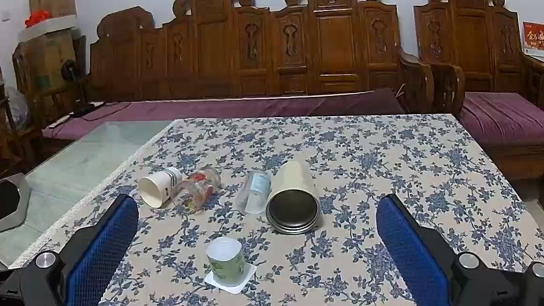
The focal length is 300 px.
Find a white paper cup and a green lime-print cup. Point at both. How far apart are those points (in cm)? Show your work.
White paper cup: at (156, 187), depth ≈ 56.2 cm
Green lime-print cup: at (225, 252), depth ≈ 37.3 cm
Difference in the image plane ≈ 16.6 cm
Depth difference = 56.2 - 37.3 = 18.9 cm
Total distance = √(difference in the image plane² + depth difference²) = √(16.6² + 18.9²) = 25.2 cm
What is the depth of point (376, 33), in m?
1.432
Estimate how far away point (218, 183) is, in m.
0.618
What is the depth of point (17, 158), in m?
1.153
